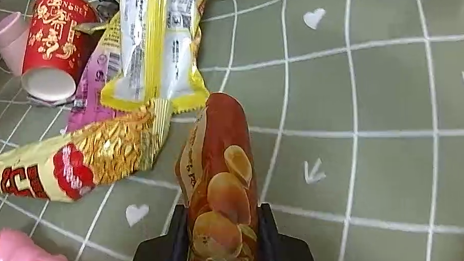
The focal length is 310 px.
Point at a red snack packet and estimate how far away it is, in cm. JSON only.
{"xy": [214, 165], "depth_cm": 10.6}
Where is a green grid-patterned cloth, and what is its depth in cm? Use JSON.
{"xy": [408, 37], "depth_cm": 14.0}
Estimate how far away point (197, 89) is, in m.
0.208
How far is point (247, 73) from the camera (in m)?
0.217
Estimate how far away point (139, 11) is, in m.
0.193
